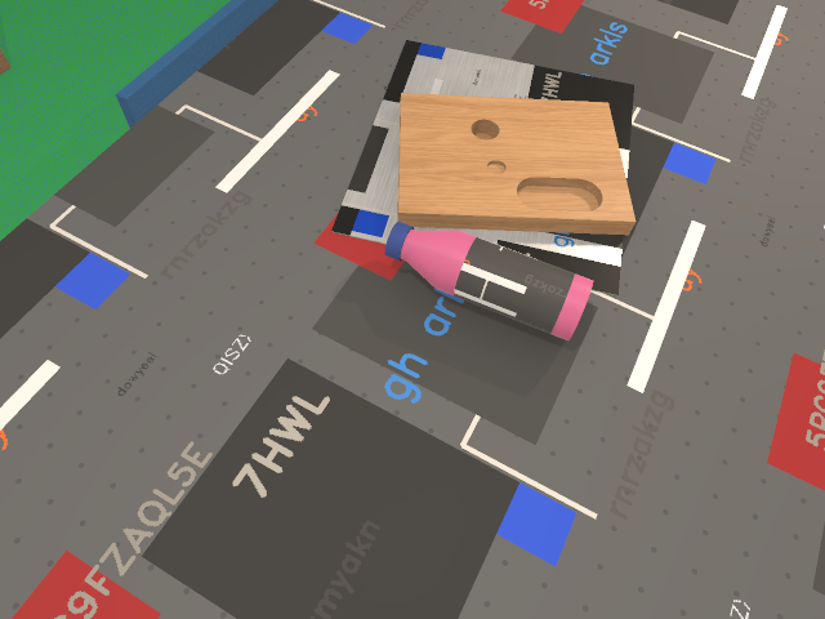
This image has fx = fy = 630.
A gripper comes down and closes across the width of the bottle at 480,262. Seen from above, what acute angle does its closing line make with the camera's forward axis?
24 deg.
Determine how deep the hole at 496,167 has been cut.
0.4 centimetres.
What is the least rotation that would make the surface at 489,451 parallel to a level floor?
0 deg.
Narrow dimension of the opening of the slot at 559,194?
3.9 centimetres.
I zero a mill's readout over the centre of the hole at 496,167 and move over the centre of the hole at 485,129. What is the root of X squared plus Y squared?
4.9 centimetres.
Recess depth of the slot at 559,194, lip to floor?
1.2 centimetres.
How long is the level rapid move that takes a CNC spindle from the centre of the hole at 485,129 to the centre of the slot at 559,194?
10.0 centimetres.
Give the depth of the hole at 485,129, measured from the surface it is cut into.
1.8 centimetres.
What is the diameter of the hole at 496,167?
1.7 centimetres.
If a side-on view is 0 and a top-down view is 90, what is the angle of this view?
58 deg.
